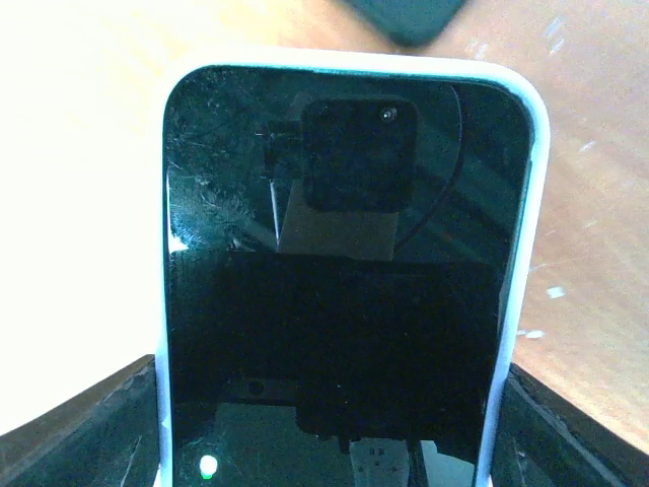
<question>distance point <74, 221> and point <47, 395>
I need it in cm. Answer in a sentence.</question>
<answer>The direct distance between point <74, 221> and point <47, 395> works out to 6.5 cm.</answer>
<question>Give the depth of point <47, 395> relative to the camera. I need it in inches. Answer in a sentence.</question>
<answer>In this image, the depth of point <47, 395> is roughly 5.7 in.</answer>
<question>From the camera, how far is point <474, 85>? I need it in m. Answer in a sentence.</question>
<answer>The camera is separated from point <474, 85> by 0.070 m.</answer>
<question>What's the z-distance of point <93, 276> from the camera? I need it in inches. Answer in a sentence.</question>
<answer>Along the camera's viewing axis, point <93, 276> is 5.6 in out.</answer>
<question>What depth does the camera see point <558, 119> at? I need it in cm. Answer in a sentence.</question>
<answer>Point <558, 119> has a depth from the camera of 14.7 cm.</answer>
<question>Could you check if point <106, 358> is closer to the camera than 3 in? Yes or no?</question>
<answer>no</answer>
